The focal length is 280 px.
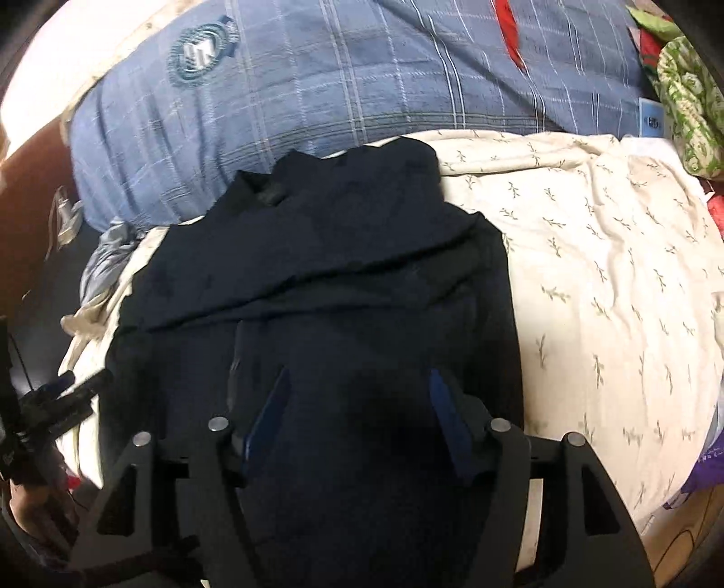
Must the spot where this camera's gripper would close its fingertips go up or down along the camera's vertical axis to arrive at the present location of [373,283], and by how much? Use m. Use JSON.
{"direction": "up", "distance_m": 0.048}

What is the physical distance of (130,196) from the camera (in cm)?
42.7

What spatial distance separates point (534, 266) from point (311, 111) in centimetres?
38.5

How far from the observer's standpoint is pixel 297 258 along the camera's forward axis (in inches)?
10.35

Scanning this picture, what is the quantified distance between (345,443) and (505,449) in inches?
4.86

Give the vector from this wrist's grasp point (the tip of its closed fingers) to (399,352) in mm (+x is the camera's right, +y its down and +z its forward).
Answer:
(27, 1, 58)

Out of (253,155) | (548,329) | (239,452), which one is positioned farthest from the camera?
(253,155)

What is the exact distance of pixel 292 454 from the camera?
0.166m

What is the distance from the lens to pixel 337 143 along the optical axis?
1.279ft

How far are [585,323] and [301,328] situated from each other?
23.6 centimetres

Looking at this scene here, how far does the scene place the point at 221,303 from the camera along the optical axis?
0.846ft

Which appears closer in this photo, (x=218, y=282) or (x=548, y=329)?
(x=548, y=329)

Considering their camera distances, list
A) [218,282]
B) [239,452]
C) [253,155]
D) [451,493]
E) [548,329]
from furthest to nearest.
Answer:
[253,155] → [218,282] → [548,329] → [451,493] → [239,452]

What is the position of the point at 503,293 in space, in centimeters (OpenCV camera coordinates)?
(10.4, -0.3, 17.9)

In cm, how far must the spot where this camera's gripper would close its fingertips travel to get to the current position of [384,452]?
6.9

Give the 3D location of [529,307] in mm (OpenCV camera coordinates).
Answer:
(136, 8, 191)

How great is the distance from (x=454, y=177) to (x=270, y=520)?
39.8cm

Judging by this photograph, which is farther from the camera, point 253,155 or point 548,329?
point 253,155

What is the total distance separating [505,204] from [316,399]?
0.274m

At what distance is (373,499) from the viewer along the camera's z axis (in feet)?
0.463

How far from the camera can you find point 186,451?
0.062 meters

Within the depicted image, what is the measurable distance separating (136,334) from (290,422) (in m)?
0.253

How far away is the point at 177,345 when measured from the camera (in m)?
0.246

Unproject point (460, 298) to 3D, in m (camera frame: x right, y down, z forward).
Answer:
(0.074, 0.000, 0.192)

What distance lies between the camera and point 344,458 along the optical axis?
0.518ft

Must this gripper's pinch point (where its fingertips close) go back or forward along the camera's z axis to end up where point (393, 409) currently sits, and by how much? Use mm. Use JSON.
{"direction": "forward", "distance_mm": 41}

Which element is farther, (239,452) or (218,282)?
(218,282)
